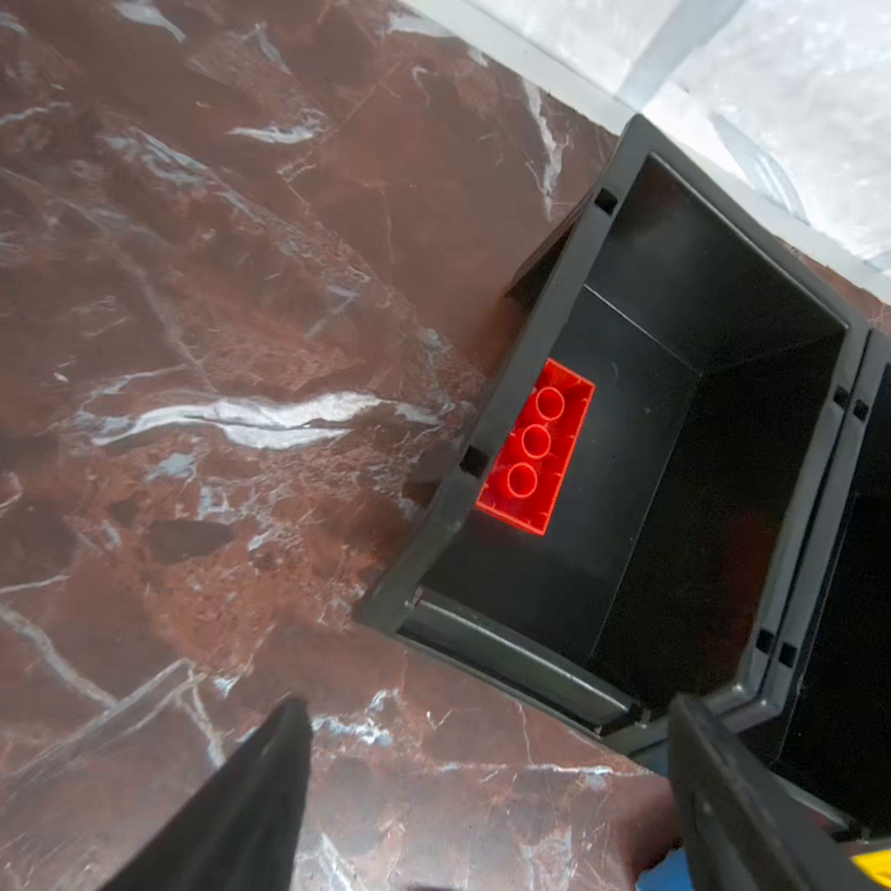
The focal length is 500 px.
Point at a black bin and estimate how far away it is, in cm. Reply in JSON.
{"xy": [624, 610], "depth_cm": 22.3}
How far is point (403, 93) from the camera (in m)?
0.224
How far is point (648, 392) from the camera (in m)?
0.248
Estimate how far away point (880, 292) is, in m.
0.339
